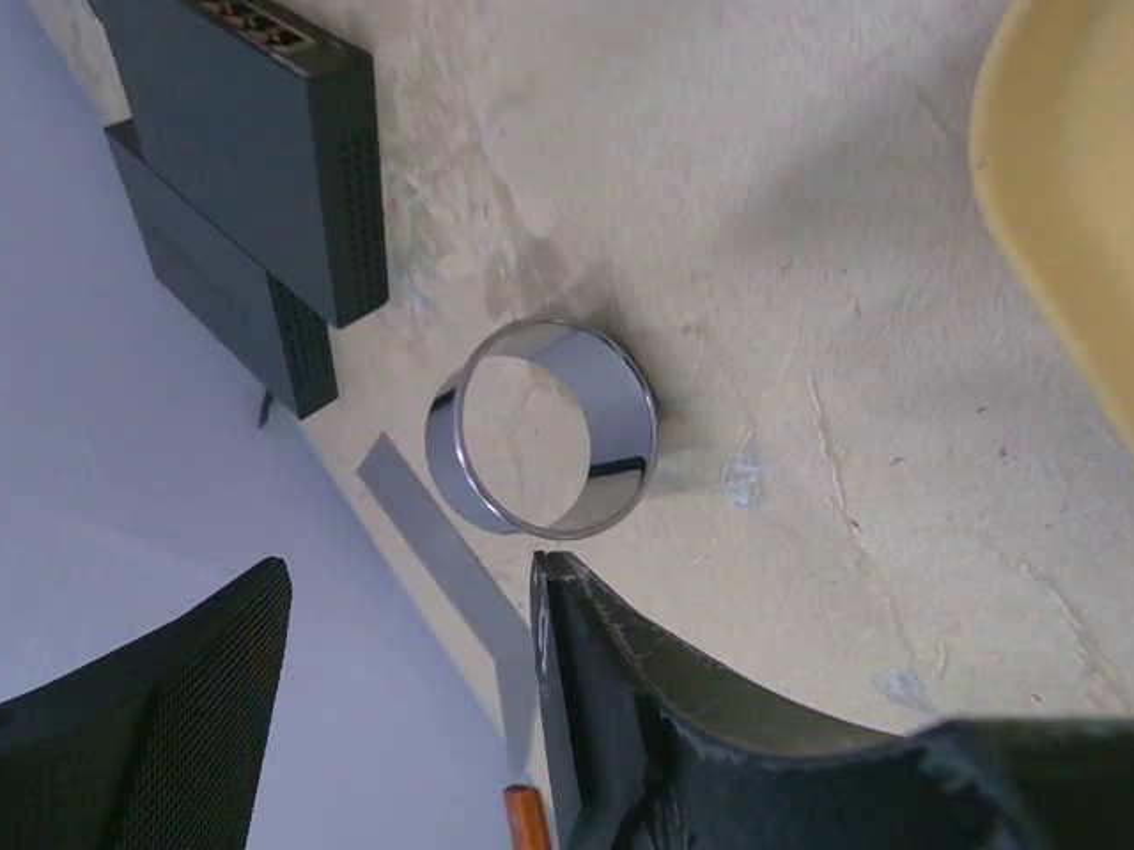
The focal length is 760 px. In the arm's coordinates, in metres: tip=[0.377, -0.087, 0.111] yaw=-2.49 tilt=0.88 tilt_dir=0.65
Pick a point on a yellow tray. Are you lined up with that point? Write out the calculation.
Yellow tray: at (1088, 80)
Spot straight below the gripper: (719, 351)
Gap right in the image ≈ 0.040 m
Gap up in the image ≈ 0.081 m
Image right, in the arm's axes = (cos(yaw), sin(yaw)) = (cos(-2.49), sin(-2.49)) = (-0.795, -0.606)
Image up, in the arm's axes = (-sin(yaw), cos(yaw)) = (0.606, -0.795)
Move = gap right * image right + gap up * image up = 0.040 * (-0.795, -0.606) + 0.081 * (0.606, -0.795) = (0.017, -0.089) m
New position = tip + move = (0.377, -0.087) + (0.017, -0.089) = (0.394, -0.176) m
Distance to move = sqrt(0.017^2 + (-0.089)^2) = 0.091 m
Lined up (within 0.02 m)? 0.091 >= 0.02, so no
